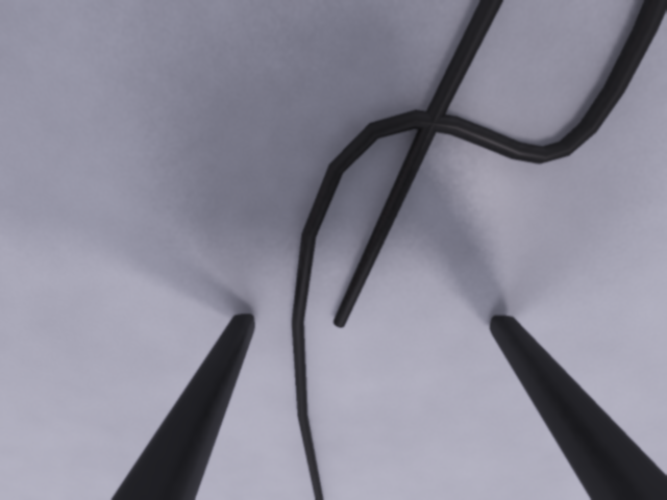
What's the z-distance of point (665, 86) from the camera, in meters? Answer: 0.075 m, roughly.
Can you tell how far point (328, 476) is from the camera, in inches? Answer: Depth: 6.2 in.
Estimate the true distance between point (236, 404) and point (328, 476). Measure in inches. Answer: The distance is about 2.5 in.
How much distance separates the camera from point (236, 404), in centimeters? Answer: It's about 13.4 cm away.
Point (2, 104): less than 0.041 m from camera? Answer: nope
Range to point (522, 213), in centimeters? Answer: 9.1 cm, roughly.
